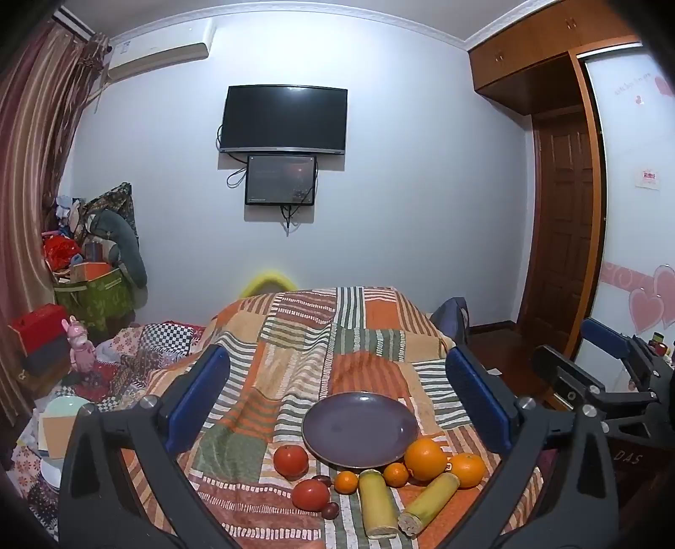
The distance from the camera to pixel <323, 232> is 1510 mm.
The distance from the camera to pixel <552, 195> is 1492 mm.
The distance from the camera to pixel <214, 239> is 1387 mm.
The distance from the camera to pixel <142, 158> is 1157 mm.
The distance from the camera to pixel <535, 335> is 1691 mm.
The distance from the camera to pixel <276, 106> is 1214 mm.
